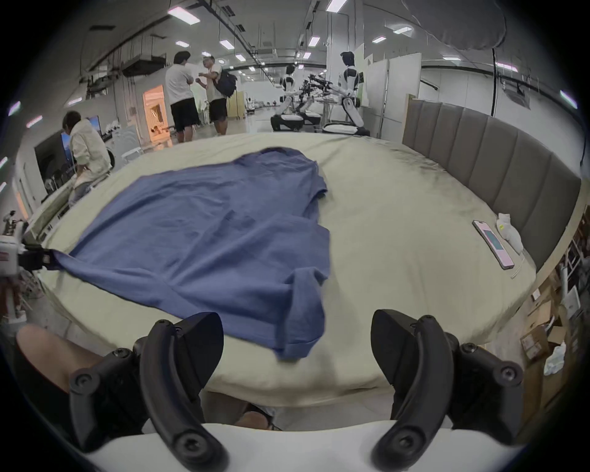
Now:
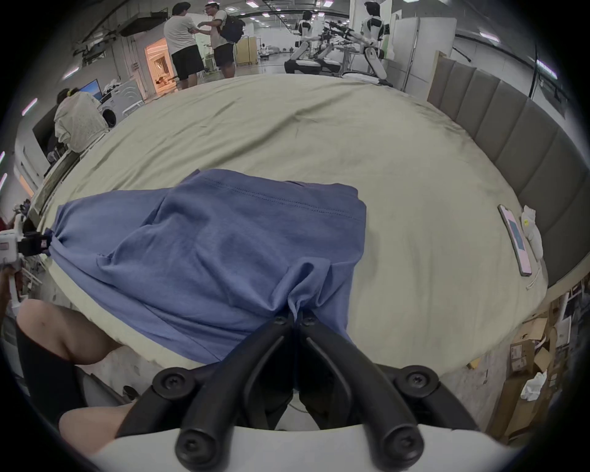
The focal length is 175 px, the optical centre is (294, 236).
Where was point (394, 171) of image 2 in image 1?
[383, 216]
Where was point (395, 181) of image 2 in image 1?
[384, 223]
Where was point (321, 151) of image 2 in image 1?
[328, 207]
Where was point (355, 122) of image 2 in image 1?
[348, 179]
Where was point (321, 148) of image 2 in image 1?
[328, 205]
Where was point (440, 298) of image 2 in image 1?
[432, 297]
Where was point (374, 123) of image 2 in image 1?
[362, 177]
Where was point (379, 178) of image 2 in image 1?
[373, 224]
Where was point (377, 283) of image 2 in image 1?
[385, 293]
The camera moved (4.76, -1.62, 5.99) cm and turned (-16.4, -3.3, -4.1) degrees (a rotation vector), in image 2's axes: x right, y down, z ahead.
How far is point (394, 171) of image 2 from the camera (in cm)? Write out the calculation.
Same point in image 1: (383, 216)
Lens distortion: too large to triangulate
Estimated depth ~ 20.3 cm
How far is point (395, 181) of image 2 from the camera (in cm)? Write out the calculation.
Same point in image 1: (384, 223)
Lens distortion: too large to triangulate
Estimated depth ~ 19.3 cm
